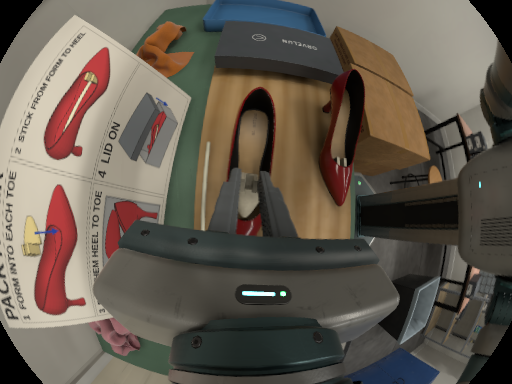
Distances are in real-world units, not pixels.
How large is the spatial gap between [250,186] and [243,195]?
17mm

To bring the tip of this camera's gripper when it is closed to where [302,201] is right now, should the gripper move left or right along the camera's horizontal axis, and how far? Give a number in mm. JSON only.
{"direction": "right", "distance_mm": 92}

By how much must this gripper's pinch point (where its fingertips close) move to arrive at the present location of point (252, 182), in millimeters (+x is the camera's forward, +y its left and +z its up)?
(9, -3, -4)

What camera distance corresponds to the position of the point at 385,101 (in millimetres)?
660

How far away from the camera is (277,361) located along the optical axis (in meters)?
0.025

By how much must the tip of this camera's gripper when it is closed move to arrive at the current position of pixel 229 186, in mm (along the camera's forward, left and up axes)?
(-58, 15, -11)

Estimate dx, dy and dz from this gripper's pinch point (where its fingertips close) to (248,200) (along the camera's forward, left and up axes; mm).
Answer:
(19, 2, -27)

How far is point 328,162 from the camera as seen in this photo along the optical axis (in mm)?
287

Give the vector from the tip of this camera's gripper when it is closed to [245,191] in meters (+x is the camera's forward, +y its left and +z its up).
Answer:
(0.013, 0.006, -0.015)

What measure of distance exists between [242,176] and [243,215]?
0.060m

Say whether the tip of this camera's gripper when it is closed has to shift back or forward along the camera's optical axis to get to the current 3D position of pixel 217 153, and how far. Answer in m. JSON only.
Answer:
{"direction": "forward", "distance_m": 0.089}

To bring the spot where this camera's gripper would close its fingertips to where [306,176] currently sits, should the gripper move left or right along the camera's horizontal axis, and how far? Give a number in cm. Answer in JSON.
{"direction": "right", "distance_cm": 10.2}

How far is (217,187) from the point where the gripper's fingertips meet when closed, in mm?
101

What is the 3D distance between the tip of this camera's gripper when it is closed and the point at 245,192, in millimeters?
22

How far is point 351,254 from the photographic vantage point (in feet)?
0.240

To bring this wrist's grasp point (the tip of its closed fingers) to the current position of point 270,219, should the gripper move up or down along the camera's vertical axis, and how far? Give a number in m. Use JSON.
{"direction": "down", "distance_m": 0.034}

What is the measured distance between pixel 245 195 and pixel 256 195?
0.015 meters

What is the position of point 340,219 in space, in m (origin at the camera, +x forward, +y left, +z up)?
(0.308, -0.166, -0.054)

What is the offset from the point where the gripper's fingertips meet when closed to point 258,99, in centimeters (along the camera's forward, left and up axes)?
(1.2, -1.1, 11.4)

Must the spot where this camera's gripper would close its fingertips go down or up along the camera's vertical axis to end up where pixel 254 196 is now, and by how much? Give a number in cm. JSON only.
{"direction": "down", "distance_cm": 2.2}
